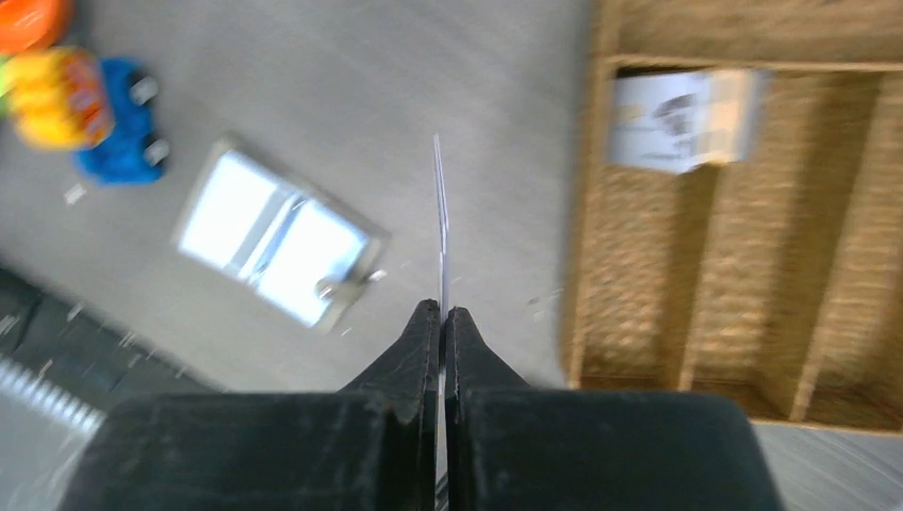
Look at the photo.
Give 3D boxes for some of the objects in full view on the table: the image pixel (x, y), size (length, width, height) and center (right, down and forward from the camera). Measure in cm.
- colorful toy car: [60, 98], [9.4, 5.3, 7.6], [-26.6, -10.1, 34.6] cm

